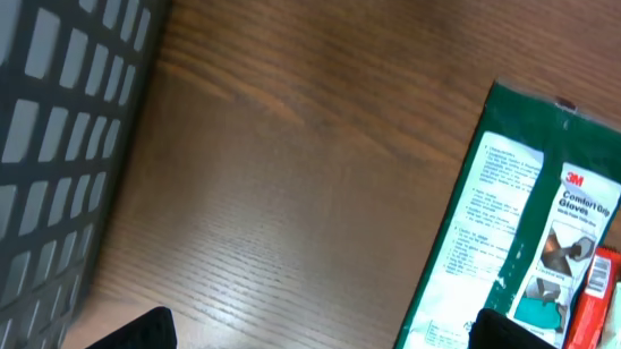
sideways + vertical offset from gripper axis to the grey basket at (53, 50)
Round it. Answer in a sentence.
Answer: The alignment correction needed for the grey basket at (53, 50) in the gripper frame is 11 cm left and 6 cm up.
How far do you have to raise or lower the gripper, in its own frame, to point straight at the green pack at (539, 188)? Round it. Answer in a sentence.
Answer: In the gripper's own frame, the vertical correction needed to align with the green pack at (539, 188) is 5 cm down.
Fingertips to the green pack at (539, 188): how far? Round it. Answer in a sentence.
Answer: The separation between the fingertips and the green pack at (539, 188) measures 27 cm.
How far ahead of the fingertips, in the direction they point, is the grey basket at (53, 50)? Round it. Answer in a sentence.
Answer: Depth-wise, along the approach, the grey basket at (53, 50) lies in front of the fingers by 9 cm.
